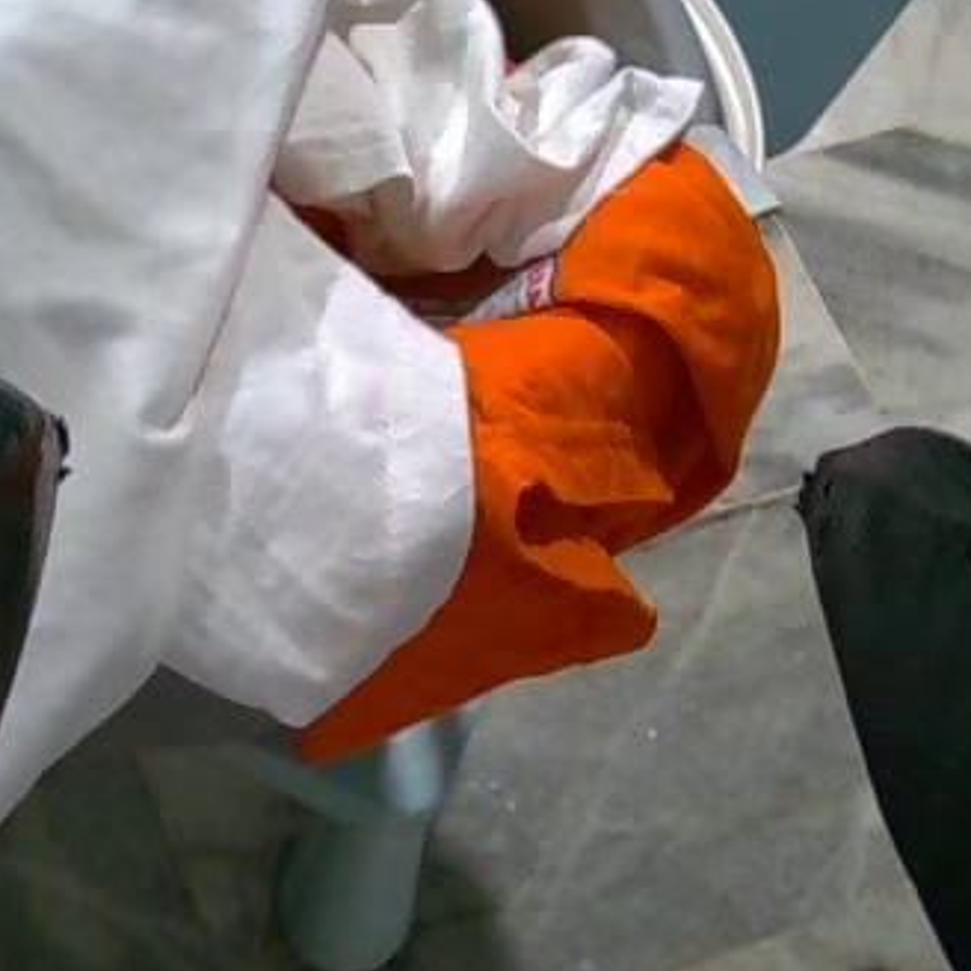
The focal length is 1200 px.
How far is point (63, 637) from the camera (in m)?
0.244
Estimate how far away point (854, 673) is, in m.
0.096
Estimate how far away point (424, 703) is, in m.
0.310
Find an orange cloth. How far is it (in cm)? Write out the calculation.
Pixel: (617, 401)
Edge pixels: (484, 691), (687, 148)
Size in pixels = √((687 - 484)² + (691 - 148)²) = 580 px
Physical size ≈ 15.4 cm
Distance = focal length · physical size / size in pixels = 1200 · 15.4 / 580 = 31.9 cm
